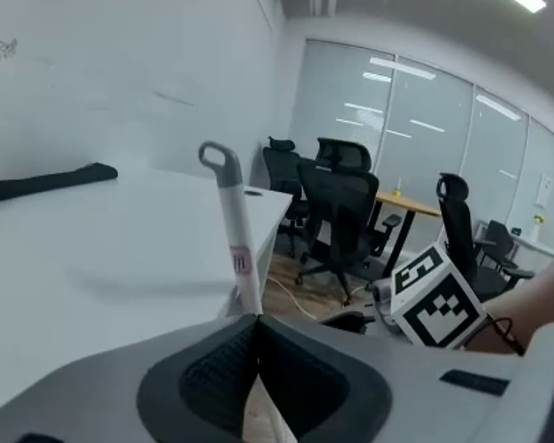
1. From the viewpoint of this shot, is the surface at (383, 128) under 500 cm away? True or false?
True.
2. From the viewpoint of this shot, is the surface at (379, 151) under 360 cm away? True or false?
True.
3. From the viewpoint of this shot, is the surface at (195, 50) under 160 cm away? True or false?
True.
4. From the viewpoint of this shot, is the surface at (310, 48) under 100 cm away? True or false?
False.
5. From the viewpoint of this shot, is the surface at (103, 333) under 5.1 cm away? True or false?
False.
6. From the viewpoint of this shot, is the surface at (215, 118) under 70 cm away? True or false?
False.
